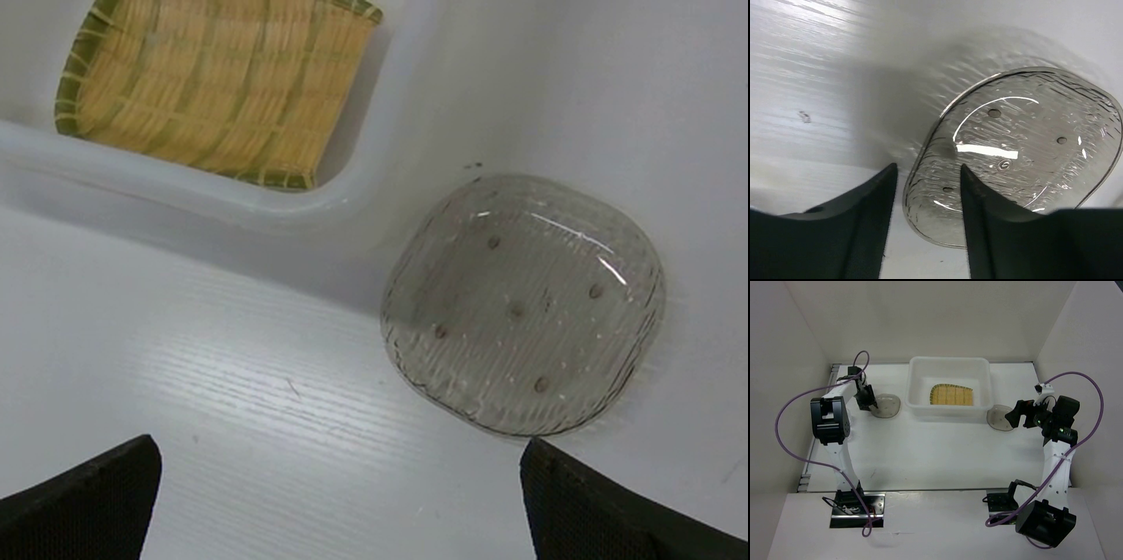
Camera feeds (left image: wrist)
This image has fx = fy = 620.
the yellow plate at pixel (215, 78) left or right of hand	left
